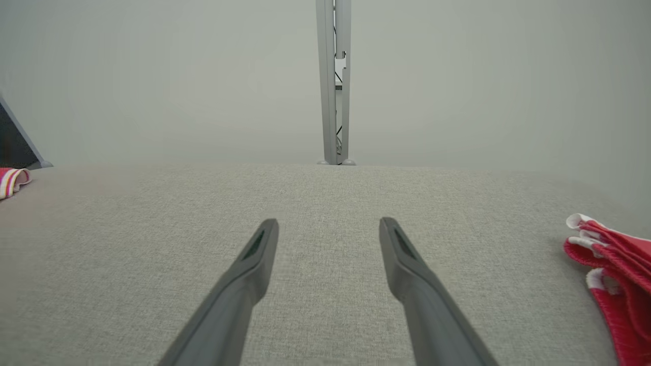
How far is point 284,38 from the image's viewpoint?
544 millimetres

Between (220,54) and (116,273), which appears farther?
(220,54)

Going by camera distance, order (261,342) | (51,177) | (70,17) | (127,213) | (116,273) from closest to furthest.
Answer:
1. (261,342)
2. (116,273)
3. (127,213)
4. (51,177)
5. (70,17)

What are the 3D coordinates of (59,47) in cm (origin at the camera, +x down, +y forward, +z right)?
(-39.7, 59.4, -67.6)

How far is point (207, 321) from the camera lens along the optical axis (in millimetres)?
61

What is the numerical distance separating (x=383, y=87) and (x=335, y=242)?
1.572ft

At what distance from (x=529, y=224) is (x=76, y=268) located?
1.454 ft

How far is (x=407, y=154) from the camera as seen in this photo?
67.0 cm

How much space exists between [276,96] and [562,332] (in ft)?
2.096

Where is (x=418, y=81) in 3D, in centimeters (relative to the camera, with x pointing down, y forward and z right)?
(-27.7, 56.5, 21.2)

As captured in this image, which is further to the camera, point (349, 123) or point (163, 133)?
point (163, 133)

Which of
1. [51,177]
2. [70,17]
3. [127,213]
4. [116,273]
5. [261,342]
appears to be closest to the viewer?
[261,342]

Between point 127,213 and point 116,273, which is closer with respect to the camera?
point 116,273

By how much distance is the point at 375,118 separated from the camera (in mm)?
628

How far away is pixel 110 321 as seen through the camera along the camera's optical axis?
17.8 centimetres

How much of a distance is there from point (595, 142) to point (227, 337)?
87.2 cm

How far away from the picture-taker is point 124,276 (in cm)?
21.1

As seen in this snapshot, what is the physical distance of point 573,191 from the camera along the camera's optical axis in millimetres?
323

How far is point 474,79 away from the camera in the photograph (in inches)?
21.51

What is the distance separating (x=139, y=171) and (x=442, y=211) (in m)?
0.461

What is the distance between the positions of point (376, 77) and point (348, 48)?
87mm

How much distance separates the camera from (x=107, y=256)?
0.231 m

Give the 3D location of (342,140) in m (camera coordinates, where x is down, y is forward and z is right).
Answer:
(-0.169, 0.676, 0.045)
